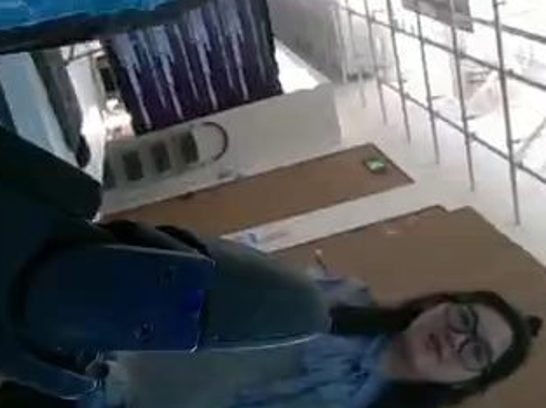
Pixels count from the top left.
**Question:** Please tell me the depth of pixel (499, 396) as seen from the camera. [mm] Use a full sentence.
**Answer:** Pixel (499, 396) has a depth from the camera of 2576 mm.

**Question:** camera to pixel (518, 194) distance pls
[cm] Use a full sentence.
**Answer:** The camera sees pixel (518, 194) at a depth of 392.3 cm.

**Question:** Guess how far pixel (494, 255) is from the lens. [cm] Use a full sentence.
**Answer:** From the lens, pixel (494, 255) is about 338.0 cm away.

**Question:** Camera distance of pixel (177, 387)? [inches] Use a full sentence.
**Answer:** Seen from the camera, pixel (177, 387) lies at a depth of 46.5 in.

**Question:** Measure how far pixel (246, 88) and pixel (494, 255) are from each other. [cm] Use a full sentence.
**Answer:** The direct distance between pixel (246, 88) and pixel (494, 255) works out to 233.1 cm.

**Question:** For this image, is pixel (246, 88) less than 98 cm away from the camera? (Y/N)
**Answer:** N

